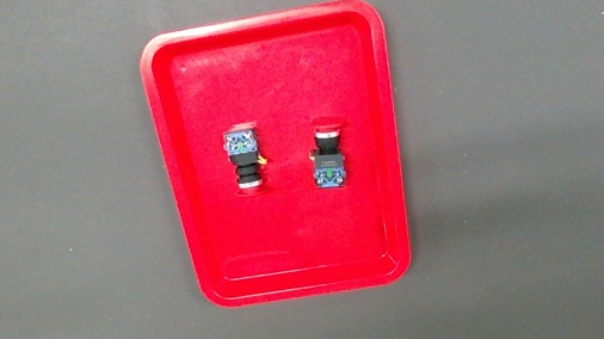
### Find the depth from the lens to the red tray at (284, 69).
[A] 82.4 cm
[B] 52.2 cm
B

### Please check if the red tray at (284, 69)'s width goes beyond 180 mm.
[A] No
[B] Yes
B

